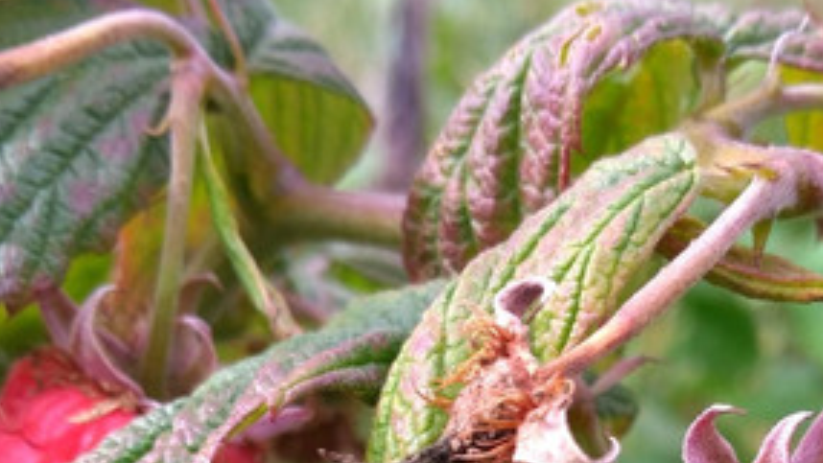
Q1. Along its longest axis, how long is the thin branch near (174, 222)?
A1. roughly 2.2 cm

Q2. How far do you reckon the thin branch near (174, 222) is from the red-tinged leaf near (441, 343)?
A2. roughly 2.8 cm

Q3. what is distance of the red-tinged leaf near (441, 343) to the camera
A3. roughly 12.2 cm

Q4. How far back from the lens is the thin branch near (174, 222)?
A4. roughly 14.2 cm

